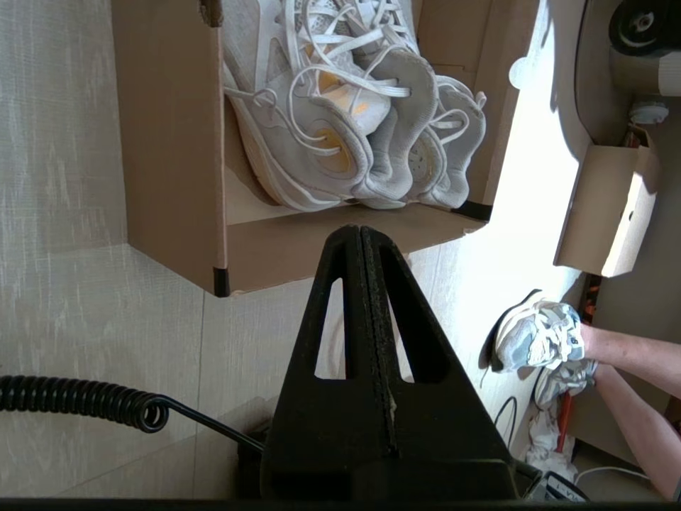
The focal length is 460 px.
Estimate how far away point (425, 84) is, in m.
0.305
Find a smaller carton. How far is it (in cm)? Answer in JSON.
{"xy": [610, 206], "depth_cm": 92.9}
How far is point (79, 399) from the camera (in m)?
0.258
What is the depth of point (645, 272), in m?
1.133
